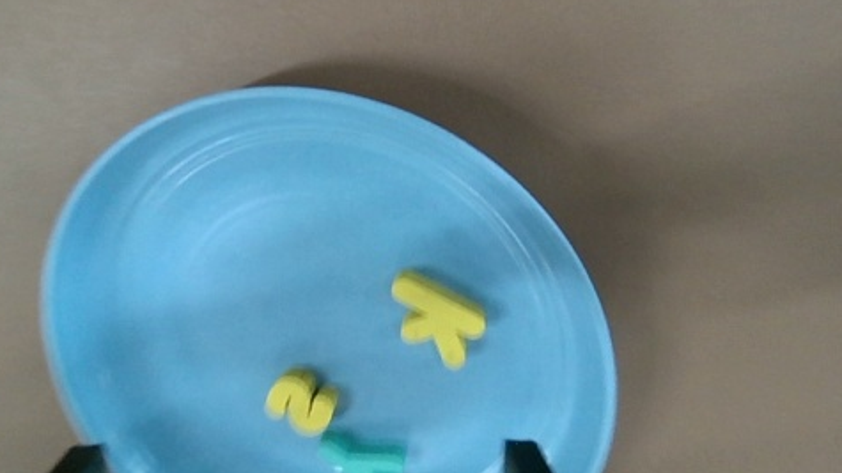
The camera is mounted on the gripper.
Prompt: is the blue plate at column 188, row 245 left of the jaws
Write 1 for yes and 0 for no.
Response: 1

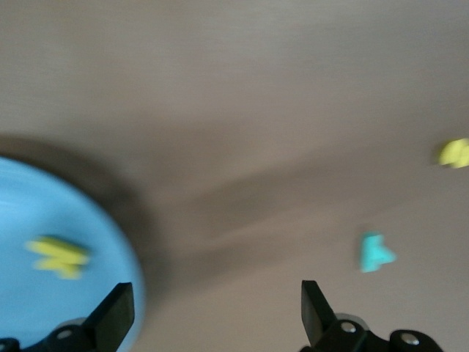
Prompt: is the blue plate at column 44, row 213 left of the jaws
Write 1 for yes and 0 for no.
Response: 1

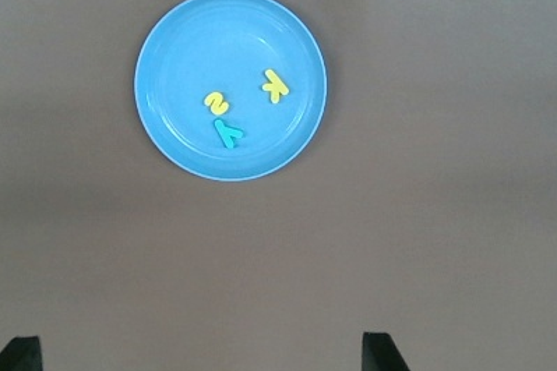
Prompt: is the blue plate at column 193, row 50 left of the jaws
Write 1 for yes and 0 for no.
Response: 1

